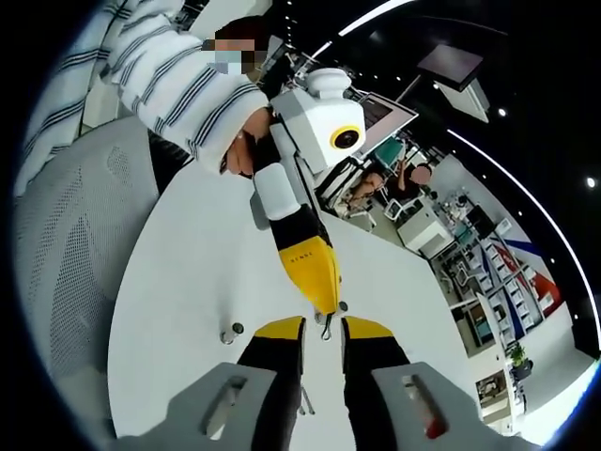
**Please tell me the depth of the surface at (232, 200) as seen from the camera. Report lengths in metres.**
0.40 metres

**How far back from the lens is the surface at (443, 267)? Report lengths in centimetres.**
394 centimetres

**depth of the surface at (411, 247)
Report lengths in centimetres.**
320 centimetres

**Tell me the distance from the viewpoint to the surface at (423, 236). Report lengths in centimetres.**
303 centimetres

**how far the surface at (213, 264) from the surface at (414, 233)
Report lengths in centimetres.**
333 centimetres

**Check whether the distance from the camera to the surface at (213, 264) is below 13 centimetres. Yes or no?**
No

